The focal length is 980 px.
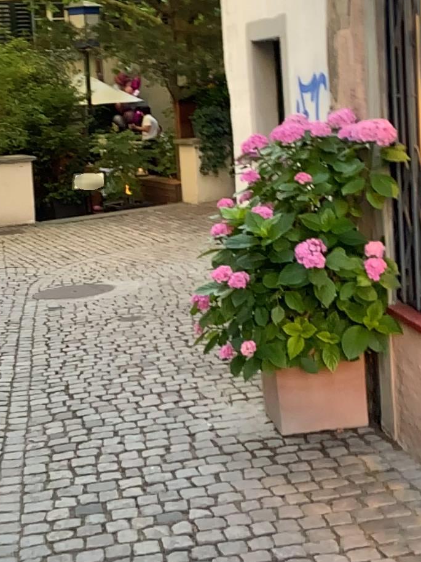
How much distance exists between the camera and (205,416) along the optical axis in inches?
176

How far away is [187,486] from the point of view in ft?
12.0

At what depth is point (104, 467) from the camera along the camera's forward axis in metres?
3.93

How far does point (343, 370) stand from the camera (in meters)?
4.04

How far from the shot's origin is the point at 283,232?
3.86 meters

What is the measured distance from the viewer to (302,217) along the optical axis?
12.7 feet

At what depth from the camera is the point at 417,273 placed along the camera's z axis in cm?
366

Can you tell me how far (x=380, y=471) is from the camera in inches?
143
